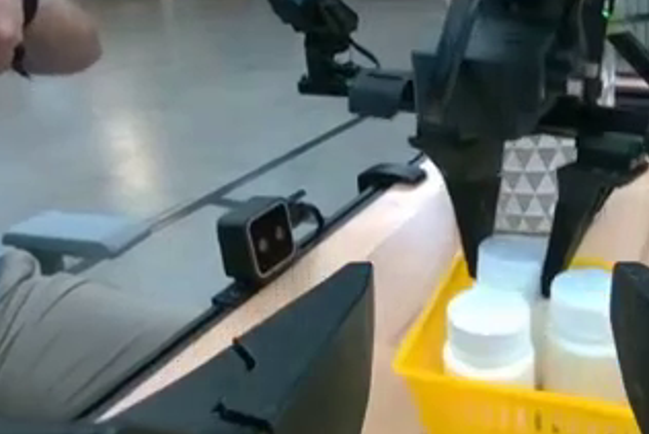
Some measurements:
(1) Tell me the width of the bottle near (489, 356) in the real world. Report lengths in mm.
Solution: 35 millimeters
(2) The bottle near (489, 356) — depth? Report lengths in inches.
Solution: 11.0 inches
